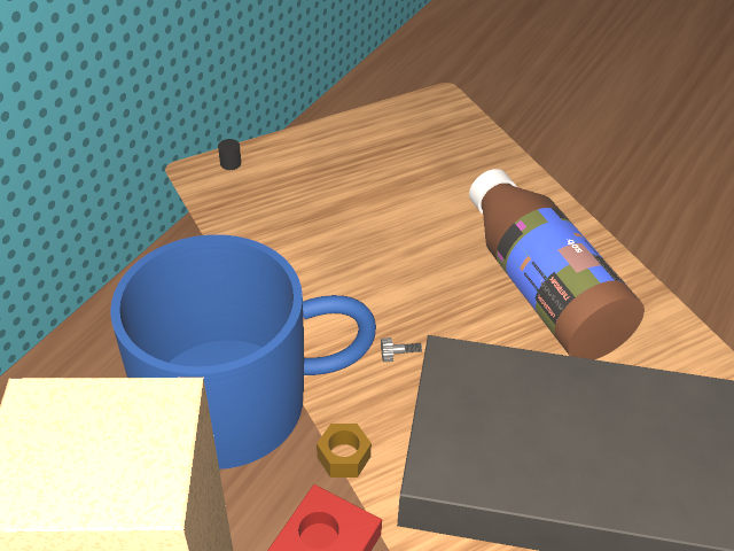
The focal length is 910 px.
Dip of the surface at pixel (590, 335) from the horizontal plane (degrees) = 90
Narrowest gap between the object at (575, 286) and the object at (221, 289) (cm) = 10.7
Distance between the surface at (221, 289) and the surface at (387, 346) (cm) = 10.2
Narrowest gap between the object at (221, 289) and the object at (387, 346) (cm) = 2.3
